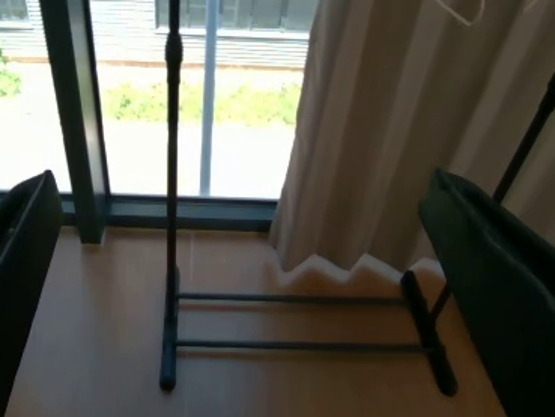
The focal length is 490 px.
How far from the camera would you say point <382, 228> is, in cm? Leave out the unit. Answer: 159.7
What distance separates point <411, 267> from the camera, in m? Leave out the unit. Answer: 1.645
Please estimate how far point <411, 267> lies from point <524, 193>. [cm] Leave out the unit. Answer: 38.5
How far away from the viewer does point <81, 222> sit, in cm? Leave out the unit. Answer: 152.2
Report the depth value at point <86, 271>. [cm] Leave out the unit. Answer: 150.3
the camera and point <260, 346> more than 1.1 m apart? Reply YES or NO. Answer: YES
